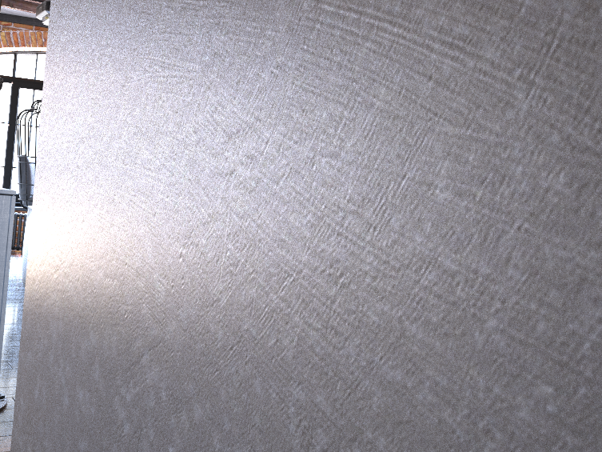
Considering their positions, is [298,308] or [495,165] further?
[298,308]

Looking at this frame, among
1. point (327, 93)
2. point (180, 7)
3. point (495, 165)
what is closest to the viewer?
point (495, 165)

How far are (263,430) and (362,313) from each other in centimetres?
13

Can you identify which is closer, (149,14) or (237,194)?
(237,194)

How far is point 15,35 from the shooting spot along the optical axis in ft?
26.9

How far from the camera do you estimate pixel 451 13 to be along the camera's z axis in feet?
1.16

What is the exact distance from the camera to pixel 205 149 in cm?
59

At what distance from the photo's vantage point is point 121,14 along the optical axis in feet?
2.60

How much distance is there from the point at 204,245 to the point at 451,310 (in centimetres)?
28

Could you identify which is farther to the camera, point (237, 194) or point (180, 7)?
point (180, 7)

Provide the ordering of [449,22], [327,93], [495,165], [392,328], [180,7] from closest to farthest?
[495,165] < [449,22] < [392,328] < [327,93] < [180,7]

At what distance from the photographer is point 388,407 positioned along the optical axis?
38 centimetres

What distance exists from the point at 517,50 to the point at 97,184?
2.01 ft

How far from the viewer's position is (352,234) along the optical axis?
410 mm

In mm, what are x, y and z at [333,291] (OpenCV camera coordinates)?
(20, 39, 423)

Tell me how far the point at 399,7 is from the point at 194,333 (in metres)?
0.32

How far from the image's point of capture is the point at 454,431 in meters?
0.33

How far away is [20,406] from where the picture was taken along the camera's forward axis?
1077 millimetres

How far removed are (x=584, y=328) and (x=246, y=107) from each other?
0.32 metres

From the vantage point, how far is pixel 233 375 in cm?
52

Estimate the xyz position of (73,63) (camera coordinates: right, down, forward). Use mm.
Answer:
(-303, -217, 950)

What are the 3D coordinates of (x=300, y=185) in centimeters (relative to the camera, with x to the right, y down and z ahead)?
(0, -3, 46)

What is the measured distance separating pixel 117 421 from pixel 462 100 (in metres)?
0.53
